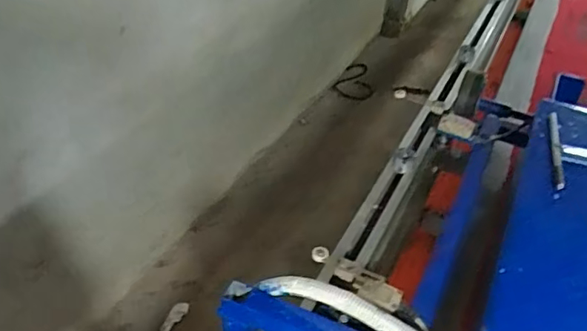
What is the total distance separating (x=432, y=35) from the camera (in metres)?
2.503

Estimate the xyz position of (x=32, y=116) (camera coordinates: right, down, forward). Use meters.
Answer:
(-0.549, -0.102, 1.143)

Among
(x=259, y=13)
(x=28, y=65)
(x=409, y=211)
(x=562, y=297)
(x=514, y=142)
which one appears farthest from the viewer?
(x=259, y=13)

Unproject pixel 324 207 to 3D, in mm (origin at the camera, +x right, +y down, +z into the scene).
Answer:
(96, 131, 1704)

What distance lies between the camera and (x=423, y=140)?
935 mm

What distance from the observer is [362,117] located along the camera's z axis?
214.2 cm

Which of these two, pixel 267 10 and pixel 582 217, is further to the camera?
pixel 267 10

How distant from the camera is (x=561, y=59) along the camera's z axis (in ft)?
4.006

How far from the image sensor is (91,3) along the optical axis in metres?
1.200

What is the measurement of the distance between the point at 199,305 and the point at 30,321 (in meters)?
0.466

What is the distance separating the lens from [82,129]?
1210mm

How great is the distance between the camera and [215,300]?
1.555 m

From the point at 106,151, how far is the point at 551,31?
1103 mm

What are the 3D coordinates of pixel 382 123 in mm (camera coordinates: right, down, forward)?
(346, -162, 2109)

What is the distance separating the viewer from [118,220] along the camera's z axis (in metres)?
1.384

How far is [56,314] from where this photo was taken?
1.285 m

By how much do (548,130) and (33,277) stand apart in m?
1.062

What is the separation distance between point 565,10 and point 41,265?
1.463 metres

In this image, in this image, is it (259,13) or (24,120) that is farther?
(259,13)

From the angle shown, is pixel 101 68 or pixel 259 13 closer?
pixel 101 68

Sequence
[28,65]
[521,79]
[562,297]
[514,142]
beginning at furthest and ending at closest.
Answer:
[521,79]
[28,65]
[514,142]
[562,297]

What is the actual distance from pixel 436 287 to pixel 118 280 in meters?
1.062
